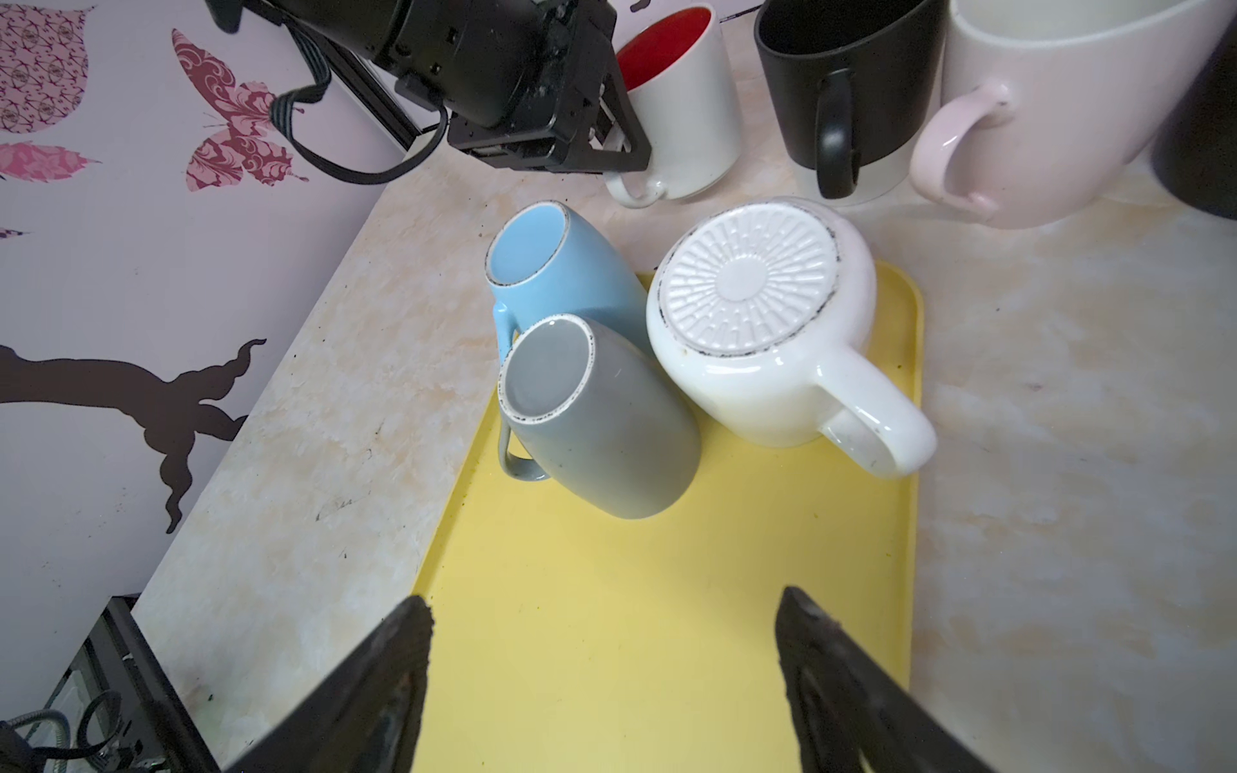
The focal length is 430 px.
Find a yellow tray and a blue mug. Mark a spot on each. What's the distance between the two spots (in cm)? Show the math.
Yellow tray: at (603, 653), depth ≈ 22.5 cm
Blue mug: at (556, 269), depth ≈ 22.5 cm
Offset across the image ≈ 18.9 cm
Depth offset = 22.5 − 22.5 = 0.0 cm
Straight-line distance = √(offset across the image² + depth offset²) = √(18.9² + 0.0²) = 18.9 cm
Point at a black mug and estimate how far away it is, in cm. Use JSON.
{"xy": [848, 55], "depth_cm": 19.7}
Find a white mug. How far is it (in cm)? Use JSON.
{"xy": [698, 114], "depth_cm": 26.6}
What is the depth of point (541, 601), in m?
0.254
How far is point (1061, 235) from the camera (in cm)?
21.2
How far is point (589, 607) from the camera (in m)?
0.239
